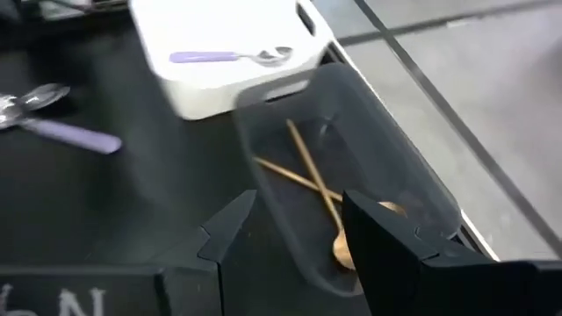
Operator: Still short of the dark bin at x=386, y=167 after the jaws advance 11 centimeters straight ahead?
Robot: Yes
Operator: Determine the vertical component, in the gripper camera image, of the white bin at x=220, y=83's offset from the gripper's pointing line. (Unit: centimetres) Round it.
Robot: 2 centimeters up
Operator: How should the jaws travel relative to themselves to get to the purple-handled spoon, in centimetres? Round it.
Robot: 8 centimeters left, 5 centimeters up and 31 centimeters forward
Operator: How big is the sideways gap from the hand to the dark bin at x=386, y=167, and which way, in centimetres? Round it.
Robot: 11 centimeters right
Operator: would 40 centimeters of forward travel leave the gripper short of the white bin at x=220, y=83
Robot: No
Operator: Does the white bin at x=220, y=83 lie on the left-hand or right-hand side of the gripper?
Robot: Left
